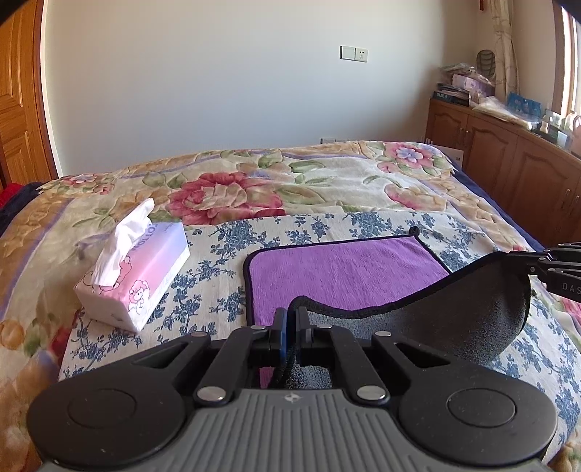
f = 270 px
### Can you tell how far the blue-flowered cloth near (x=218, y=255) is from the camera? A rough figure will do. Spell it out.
Thirty-nine centimetres.

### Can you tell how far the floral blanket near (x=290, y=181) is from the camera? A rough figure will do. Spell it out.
Sixty-eight centimetres.

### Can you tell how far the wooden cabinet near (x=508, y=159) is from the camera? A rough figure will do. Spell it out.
Ninety-seven centimetres.

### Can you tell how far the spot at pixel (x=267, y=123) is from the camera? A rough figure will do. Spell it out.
One hundred forty-five centimetres.

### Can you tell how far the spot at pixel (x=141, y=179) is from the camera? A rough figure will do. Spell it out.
Sixty-eight centimetres.

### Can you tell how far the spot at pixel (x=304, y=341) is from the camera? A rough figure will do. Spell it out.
Ten centimetres.

